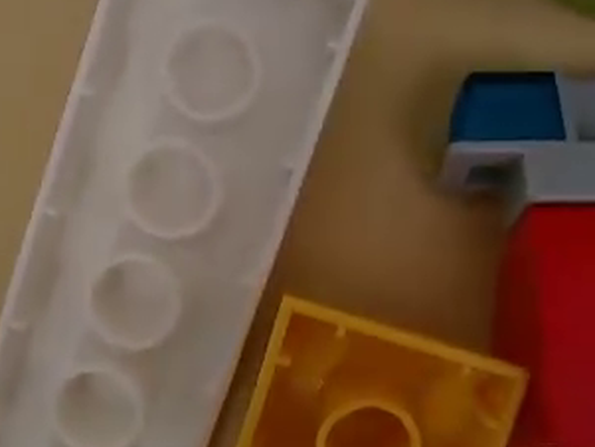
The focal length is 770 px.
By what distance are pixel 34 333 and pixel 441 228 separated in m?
0.06

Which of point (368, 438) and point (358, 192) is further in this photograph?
point (358, 192)

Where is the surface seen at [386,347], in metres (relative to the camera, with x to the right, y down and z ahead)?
(0.011, 0.015, 0.094)

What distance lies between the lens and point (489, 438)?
89 millimetres

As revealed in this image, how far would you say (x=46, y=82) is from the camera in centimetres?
11.8

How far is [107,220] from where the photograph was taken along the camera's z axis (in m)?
0.11

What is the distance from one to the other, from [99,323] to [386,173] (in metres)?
0.05

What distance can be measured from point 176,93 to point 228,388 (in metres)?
0.04

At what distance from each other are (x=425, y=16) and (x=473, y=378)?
0.05 metres

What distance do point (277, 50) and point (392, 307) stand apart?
4.1 centimetres

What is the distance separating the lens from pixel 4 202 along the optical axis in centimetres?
11.9

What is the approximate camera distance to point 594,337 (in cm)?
8.8

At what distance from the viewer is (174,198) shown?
10.9 centimetres

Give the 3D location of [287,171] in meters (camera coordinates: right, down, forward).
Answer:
(-0.001, -0.007, 0.111)

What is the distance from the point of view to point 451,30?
114 mm

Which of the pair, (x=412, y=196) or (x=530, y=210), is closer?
(x=530, y=210)

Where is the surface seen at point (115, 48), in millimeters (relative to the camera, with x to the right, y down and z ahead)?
(-24, -23, 108)

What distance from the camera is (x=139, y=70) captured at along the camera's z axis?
10.8 centimetres

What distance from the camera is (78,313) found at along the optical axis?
10.9 cm

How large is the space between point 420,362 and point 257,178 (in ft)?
0.12
